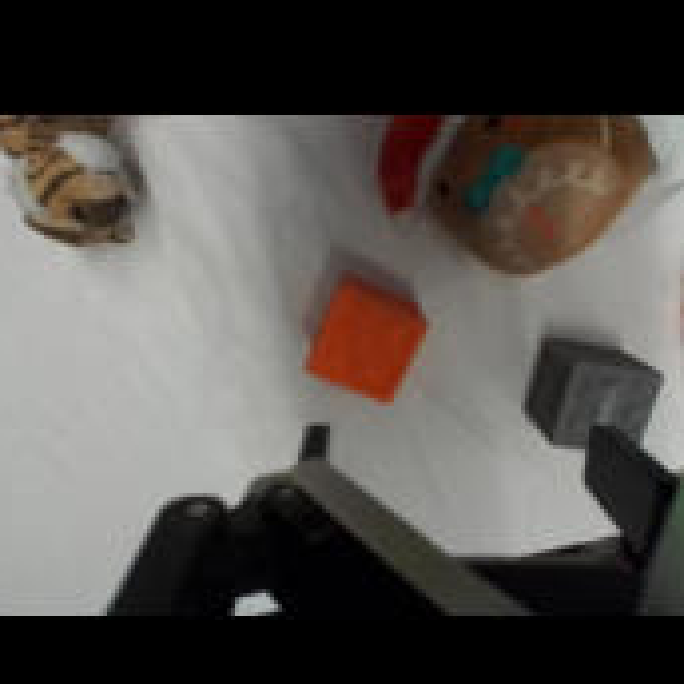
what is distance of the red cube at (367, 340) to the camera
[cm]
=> Estimated at 28.1 cm.
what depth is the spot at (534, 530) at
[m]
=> The spot at (534, 530) sits about 0.365 m away.
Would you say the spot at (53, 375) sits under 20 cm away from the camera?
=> no
